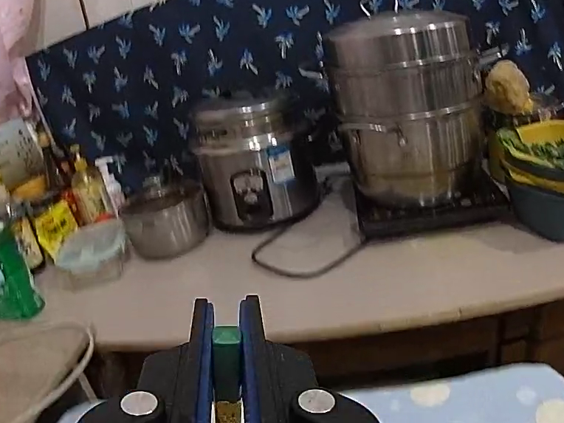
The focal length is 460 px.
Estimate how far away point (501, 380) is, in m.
0.45
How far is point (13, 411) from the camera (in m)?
0.53
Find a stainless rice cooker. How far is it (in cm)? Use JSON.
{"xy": [252, 149], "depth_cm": 85.9}
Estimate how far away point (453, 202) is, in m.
0.73
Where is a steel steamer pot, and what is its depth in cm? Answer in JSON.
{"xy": [403, 72], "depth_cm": 65.4}
